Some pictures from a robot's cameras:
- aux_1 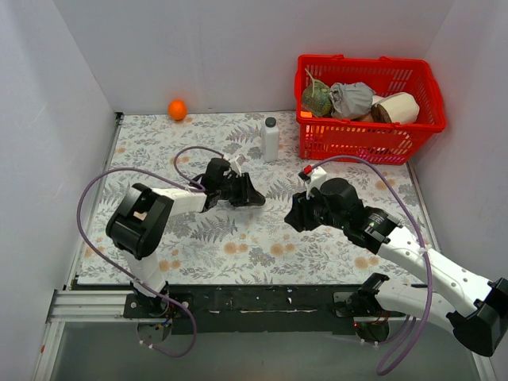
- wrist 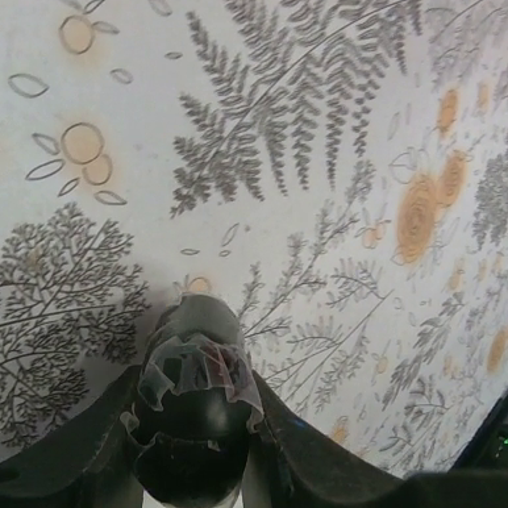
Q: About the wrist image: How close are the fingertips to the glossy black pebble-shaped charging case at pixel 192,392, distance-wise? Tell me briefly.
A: I estimate 5.3 centimeters.
